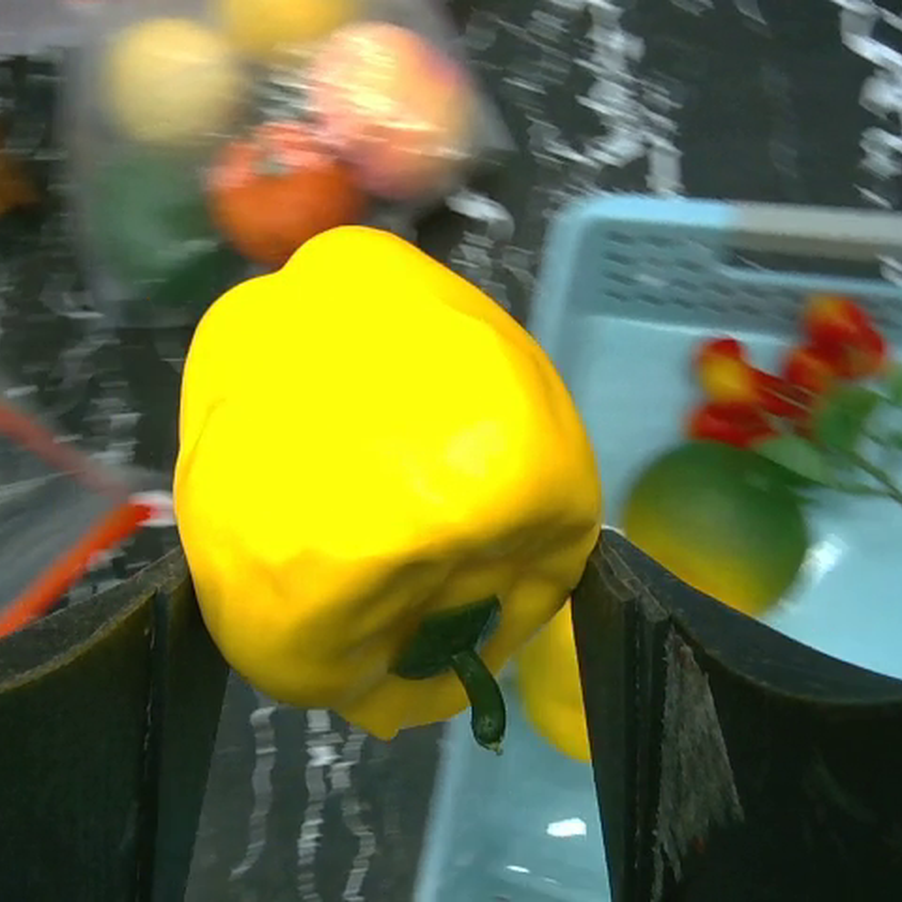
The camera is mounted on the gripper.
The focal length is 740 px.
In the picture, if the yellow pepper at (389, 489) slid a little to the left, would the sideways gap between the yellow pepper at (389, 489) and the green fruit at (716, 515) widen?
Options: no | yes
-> yes
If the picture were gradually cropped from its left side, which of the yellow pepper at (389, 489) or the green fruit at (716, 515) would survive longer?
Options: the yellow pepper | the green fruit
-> the green fruit
